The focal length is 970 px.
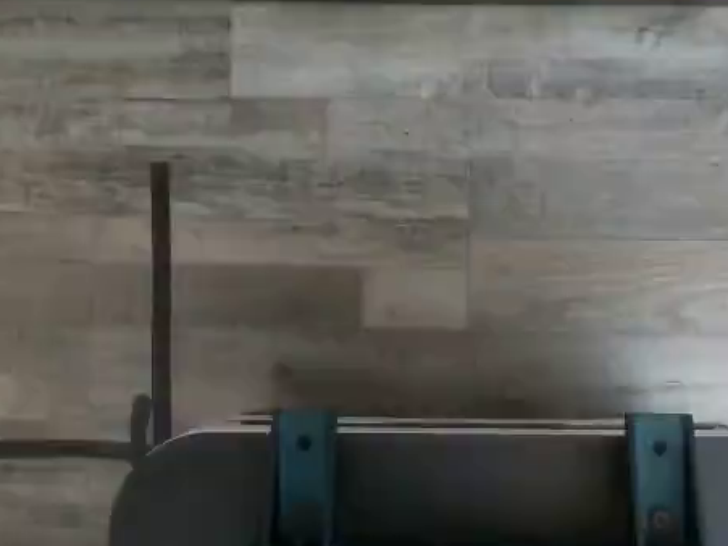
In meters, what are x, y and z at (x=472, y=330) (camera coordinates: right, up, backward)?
(0.110, -0.058, -0.983)

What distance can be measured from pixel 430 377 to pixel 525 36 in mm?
360

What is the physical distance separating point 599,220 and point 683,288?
0.11 metres

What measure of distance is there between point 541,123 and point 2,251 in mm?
567

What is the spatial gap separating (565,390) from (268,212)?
13.89 inches

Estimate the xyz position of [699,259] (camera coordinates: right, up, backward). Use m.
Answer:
(0.339, 0.014, -0.970)

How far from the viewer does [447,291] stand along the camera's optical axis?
986 millimetres

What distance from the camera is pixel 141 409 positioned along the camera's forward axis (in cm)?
100.7

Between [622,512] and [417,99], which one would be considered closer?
[622,512]

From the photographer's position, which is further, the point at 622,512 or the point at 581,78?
the point at 581,78

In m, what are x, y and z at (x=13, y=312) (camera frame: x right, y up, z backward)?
(-0.358, -0.041, -1.020)

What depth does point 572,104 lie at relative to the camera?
3.227ft

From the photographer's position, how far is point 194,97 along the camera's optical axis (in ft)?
3.32

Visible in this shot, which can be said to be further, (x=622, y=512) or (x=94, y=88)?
(x=94, y=88)

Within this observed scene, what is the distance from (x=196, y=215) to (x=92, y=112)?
0.491ft

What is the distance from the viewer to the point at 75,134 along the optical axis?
1.02m

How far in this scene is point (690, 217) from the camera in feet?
3.19

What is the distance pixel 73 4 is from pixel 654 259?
0.65 meters

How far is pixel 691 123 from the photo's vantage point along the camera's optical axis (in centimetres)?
97.5

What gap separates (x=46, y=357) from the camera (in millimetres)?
1016

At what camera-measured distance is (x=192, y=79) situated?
101.3cm
